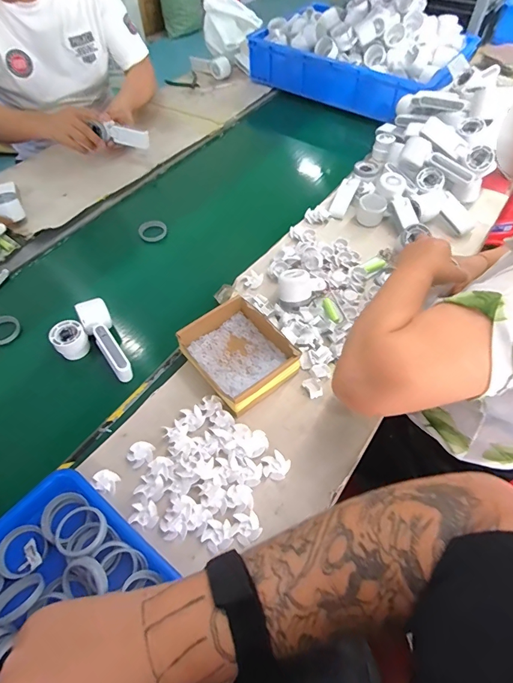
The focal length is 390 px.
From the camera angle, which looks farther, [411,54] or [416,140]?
[411,54]

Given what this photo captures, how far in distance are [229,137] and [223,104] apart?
178 mm

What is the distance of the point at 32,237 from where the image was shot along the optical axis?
0.89 meters

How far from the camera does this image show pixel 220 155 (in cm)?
114.7

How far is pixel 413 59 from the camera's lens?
1.20 metres

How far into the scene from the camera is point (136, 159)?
1.07m

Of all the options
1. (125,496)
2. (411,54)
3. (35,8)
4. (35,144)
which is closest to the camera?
(125,496)

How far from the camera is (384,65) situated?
1203mm

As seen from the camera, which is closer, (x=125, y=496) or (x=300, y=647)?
(x=300, y=647)

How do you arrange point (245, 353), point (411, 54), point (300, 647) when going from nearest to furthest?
point (300, 647) → point (245, 353) → point (411, 54)

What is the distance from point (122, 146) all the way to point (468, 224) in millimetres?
911

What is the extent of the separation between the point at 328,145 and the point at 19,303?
110.2 centimetres

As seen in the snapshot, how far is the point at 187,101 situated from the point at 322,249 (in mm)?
871

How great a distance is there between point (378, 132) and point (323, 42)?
1.358 feet

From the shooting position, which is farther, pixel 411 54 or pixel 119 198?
pixel 411 54

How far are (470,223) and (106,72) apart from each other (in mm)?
1204

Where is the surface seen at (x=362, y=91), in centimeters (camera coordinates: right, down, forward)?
(32.1, -75.7, 119.5)

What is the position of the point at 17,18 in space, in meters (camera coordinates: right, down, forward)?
(-0.654, -0.883, 1.078)

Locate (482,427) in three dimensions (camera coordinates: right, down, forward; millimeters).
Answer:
(337, 129, 590)

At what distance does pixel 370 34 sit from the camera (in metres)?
1.22

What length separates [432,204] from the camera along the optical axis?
0.88 metres

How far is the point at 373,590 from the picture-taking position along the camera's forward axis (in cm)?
23.7

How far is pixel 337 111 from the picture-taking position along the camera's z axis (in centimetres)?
131.8
